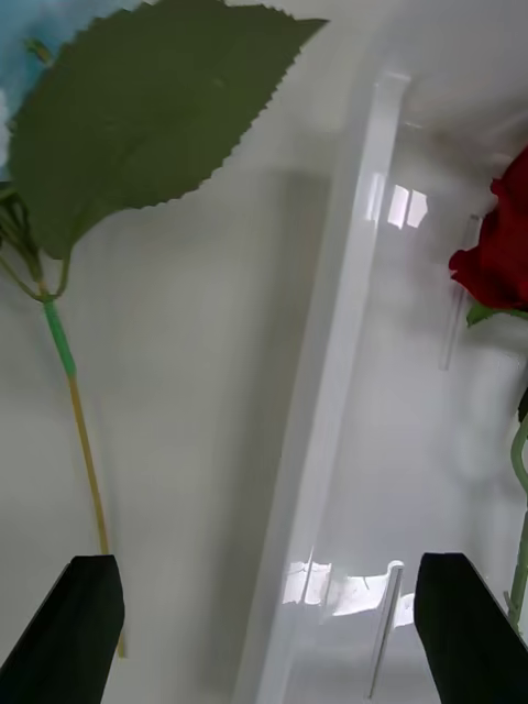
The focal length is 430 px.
Quick one: depth of the point at [218, 507]? -> 20.7 cm
Which is the more faraway one, the point at [338, 267] or the point at [174, 635]? -> the point at [174, 635]
Is the red flower at [502, 252] less than 38 cm from the camera? -> yep
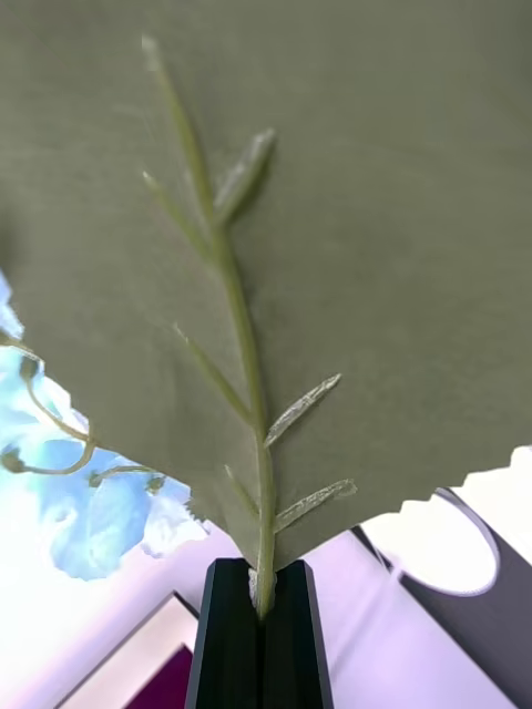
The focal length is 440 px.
Quick one: depth of the point at [48, 600]? -> 135.6 cm
Which is the more faraway one, the point at [177, 562] or the point at [50, 612]? -> the point at [177, 562]
Is the point at [98, 603] less than 250 cm from the camera? -> yep
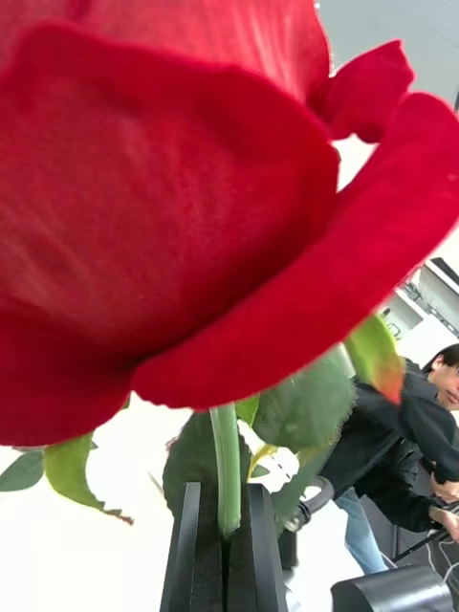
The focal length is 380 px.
Quick one: depth of the point at [120, 557]? -> 49.7 cm
Which is the more faraway one, the point at [417, 337] or the point at [142, 545]? -> the point at [417, 337]
Is the point at [139, 473] less than 40 cm from the camera? -> nope
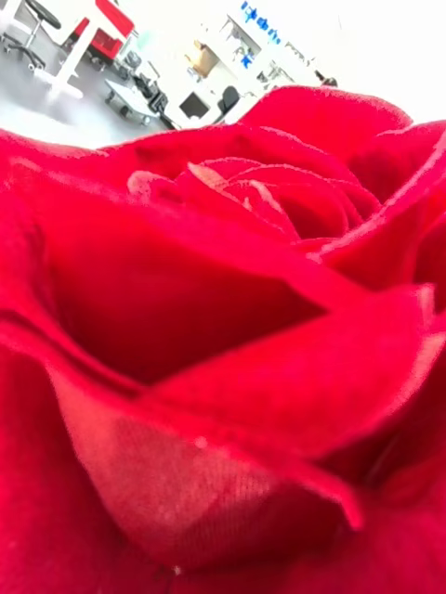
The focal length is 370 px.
Quick one: depth of the point at [192, 58]? -> 471.4 cm
Which is the more faraway one, the point at [142, 43] or the point at [45, 78]? -> the point at [142, 43]
Is the point at [294, 1] less than 200 cm from the camera? -> nope
